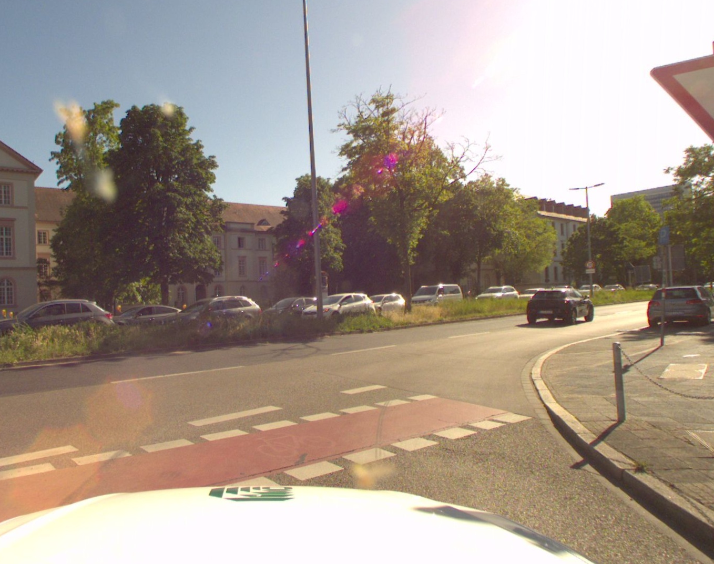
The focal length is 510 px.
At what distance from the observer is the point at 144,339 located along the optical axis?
13.4m

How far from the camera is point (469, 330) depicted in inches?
819

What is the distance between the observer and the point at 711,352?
1250 centimetres

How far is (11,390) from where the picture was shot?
25.3 ft

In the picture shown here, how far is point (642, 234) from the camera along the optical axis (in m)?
91.0

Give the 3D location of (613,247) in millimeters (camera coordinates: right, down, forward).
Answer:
(34226, -4585, 81066)

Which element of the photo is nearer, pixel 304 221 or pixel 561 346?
pixel 561 346

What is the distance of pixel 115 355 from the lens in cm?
1234

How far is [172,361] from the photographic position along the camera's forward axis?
11483 millimetres

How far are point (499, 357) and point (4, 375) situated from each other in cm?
1141

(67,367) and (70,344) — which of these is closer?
(67,367)

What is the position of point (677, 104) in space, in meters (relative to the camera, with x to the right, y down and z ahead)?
(2.12, -1.20, 4.13)

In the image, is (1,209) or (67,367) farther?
(1,209)

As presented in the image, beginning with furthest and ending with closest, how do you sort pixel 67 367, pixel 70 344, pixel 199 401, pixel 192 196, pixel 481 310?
pixel 192 196 → pixel 481 310 → pixel 70 344 → pixel 67 367 → pixel 199 401

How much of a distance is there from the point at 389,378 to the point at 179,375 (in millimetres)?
4084

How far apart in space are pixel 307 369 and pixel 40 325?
8756 mm

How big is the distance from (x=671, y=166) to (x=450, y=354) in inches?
721

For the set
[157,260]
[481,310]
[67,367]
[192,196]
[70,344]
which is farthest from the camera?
[192,196]

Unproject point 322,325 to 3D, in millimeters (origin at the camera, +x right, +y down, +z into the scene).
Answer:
(-1439, 1635, 19333)

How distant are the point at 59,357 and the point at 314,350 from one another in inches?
265

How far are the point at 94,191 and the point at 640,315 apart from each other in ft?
129

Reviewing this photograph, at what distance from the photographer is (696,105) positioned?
14.4ft

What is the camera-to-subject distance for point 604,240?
8151cm
